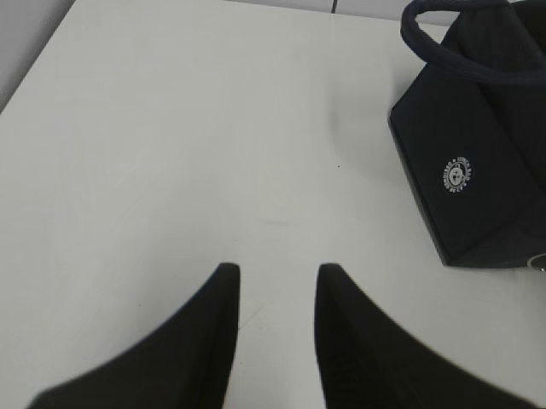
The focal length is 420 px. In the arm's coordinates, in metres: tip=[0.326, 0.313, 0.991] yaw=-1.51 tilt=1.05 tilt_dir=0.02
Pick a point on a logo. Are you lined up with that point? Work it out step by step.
Logo: pixel (458, 176)
Spot straight below the gripper: below the image
Error right in the image ≈ 0.177 m
Error up in the image ≈ 0.201 m
Image right, in the arm's axes = (cos(yaw), sin(yaw)) = (cos(-1.51), sin(-1.51)) = (0.061, -0.998)
Image up, in the arm's axes = (-sin(yaw), cos(yaw)) = (0.998, 0.061)
Move = error right × image right + error up × image up = 0.177 × (0.061, -0.998) + 0.201 × (0.998, 0.061) = (0.211, -0.164) m
Target = tip + move = (0.326, 0.313) + (0.211, -0.164) = (0.537, 0.149) m
Distance to move = √(0.211² + (-0.164)²) = 0.267 m
Lined up (within 0.02 m)? 0.267 ≥ 0.02, so no
